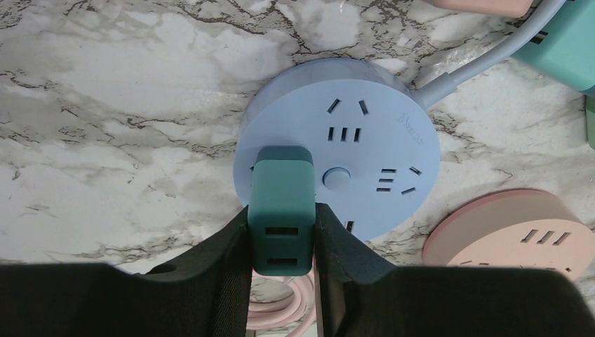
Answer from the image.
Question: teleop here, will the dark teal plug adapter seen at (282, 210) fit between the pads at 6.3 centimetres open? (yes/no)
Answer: yes

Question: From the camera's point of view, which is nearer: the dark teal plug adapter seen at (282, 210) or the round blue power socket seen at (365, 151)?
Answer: dark teal plug adapter

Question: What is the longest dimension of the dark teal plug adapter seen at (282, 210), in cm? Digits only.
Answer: 5.8

